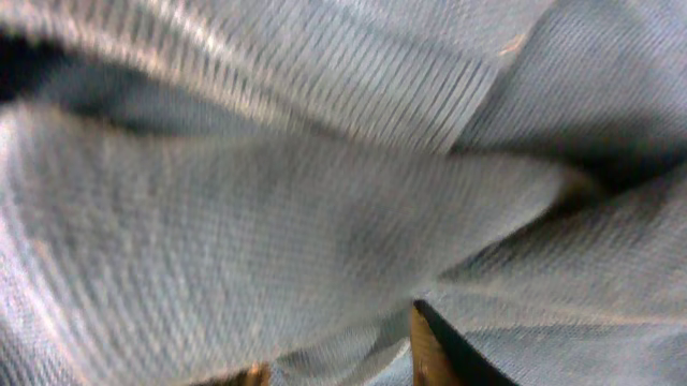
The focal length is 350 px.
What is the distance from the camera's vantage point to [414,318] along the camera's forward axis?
8.8cm

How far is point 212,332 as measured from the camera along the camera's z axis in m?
0.066
